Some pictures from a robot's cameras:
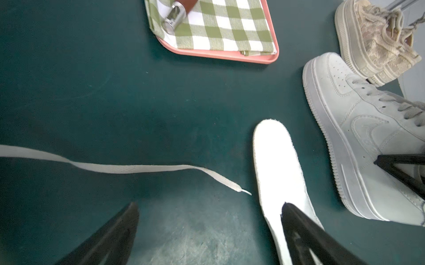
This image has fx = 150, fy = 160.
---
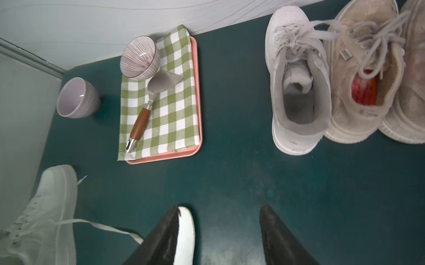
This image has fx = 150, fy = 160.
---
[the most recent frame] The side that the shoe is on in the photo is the right.
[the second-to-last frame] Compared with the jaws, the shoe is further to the right in the image.
